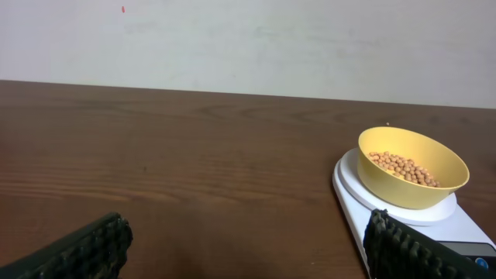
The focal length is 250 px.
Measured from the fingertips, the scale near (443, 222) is 30.4 centimeters away.
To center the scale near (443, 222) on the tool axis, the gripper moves 22.5 centimeters to the right and 14.1 centimeters down.
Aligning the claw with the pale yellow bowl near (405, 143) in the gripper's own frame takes 21.4 centimeters to the right and 8.4 centimeters down.
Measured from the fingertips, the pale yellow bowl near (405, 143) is 32.9 centimeters away.
